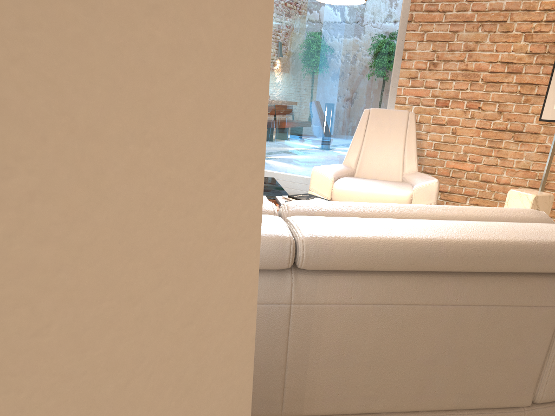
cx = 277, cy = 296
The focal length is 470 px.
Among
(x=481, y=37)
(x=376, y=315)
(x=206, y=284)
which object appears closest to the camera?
(x=206, y=284)

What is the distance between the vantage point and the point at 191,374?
2.13 feet

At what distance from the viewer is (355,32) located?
452 cm

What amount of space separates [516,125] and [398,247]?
3.56 meters

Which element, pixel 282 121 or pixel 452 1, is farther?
pixel 282 121

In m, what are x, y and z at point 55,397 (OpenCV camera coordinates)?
(-0.22, 0.10, 0.46)

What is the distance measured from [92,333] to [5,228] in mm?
142

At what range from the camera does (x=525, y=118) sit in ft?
12.9

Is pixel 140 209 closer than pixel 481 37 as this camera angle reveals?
Yes

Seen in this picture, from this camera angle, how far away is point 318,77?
191 inches

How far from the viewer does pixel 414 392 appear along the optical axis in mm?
1370

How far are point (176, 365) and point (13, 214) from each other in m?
0.29

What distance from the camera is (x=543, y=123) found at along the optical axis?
3.89 meters

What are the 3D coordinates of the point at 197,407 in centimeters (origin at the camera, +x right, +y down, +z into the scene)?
(-12, 16, 68)

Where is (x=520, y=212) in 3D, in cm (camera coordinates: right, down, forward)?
(77, -27, 150)

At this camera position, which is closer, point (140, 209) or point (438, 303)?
point (140, 209)

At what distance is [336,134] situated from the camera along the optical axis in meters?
4.93

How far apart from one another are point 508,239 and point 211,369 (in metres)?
0.92

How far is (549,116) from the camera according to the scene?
3.83m

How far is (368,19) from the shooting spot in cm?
443

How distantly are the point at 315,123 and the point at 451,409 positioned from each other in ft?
13.8

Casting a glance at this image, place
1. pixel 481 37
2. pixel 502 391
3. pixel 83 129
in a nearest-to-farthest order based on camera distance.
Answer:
pixel 83 129, pixel 502 391, pixel 481 37

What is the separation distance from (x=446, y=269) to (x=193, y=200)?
852 millimetres
